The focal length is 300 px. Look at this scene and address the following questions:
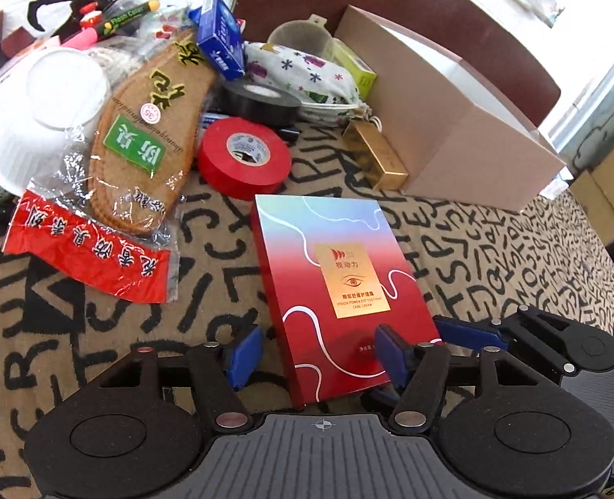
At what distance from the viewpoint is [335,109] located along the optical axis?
0.928 ft

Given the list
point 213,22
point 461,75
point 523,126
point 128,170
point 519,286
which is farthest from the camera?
point 461,75

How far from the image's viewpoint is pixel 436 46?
1.378 feet

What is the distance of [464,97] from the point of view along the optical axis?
0.20 m

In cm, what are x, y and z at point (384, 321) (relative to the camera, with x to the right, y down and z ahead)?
(4.2, 3.9, 16.0)

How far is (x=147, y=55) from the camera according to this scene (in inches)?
7.17

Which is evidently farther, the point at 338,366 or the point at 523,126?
the point at 523,126

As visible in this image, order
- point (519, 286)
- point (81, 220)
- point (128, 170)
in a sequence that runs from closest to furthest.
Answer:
1. point (81, 220)
2. point (128, 170)
3. point (519, 286)

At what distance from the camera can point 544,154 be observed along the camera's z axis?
0.881 feet

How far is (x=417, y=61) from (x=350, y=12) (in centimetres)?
19.2

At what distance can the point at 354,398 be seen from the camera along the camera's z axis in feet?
0.48

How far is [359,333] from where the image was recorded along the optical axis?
15.1 cm

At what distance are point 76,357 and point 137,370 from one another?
7.2cm

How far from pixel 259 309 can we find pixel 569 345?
0.624ft

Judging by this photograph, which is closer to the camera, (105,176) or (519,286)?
(105,176)

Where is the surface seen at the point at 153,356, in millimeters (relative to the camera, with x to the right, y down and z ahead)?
(-51, 35, 87)

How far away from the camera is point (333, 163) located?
27.8cm

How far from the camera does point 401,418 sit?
0.194 feet

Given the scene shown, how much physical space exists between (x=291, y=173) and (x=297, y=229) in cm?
8.9

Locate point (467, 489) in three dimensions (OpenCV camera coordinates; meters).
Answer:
(0.028, 0.042, 0.035)

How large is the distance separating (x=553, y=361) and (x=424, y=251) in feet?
0.48

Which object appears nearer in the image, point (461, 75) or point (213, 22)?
point (213, 22)

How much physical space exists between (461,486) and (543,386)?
4.2 centimetres
